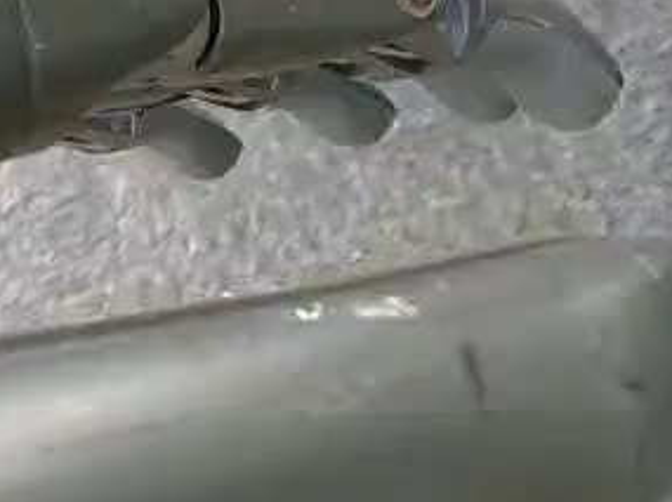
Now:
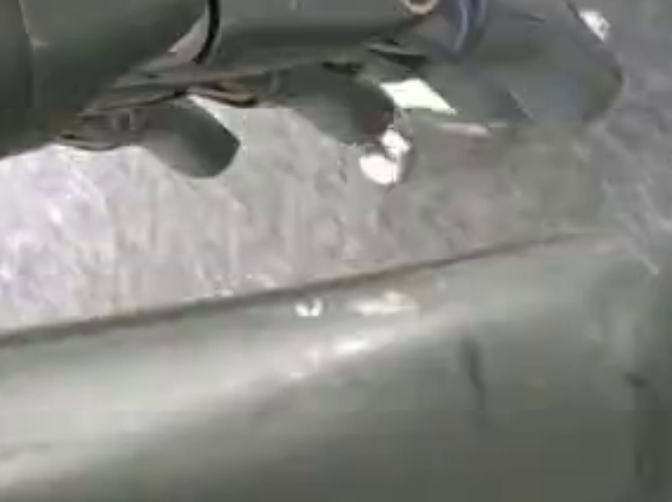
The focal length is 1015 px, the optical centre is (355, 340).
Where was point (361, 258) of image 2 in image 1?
hidden
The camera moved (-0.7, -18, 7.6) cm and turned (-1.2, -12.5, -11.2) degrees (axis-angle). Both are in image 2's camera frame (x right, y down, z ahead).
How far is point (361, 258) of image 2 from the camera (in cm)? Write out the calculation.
Same point in image 1: hidden, so can't triangulate
Depth by eye ~ 90.9 cm
